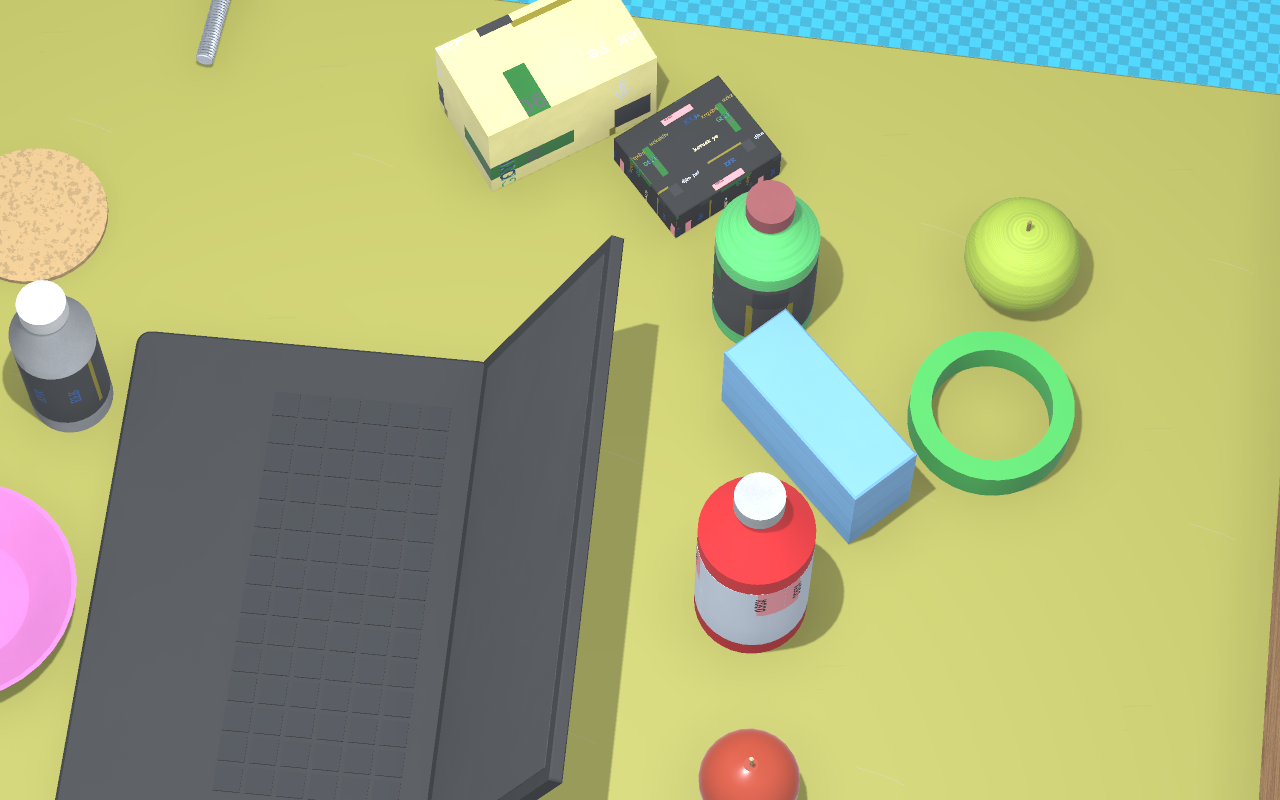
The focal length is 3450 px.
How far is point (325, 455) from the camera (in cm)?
215.0
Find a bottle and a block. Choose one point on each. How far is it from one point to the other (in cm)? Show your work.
Bottle: at (764, 259), depth ≈ 209.9 cm
Block: at (817, 425), depth ≈ 209.4 cm
Offset in the image plane ≈ 10.6 cm
Depth offset = 209.9 − 209.4 = 0.5 cm
Total distance = √(offset in the image plane² + depth offset²) = √(10.6² + 0.5²) = 10.6 cm
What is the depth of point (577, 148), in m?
2.250
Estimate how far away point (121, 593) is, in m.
2.110
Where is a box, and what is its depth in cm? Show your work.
Position in the image: (696, 156)
Opposite edges: (639, 191), (754, 120)
Apparent span = √((754 − 639)² + (191 − 120)²) = 135 px
Actual span ≈ 8.8 cm
Depth = focal length × actual span ÷ apparent span = 3450 × 8.8 ÷ 135 = 224.9 cm
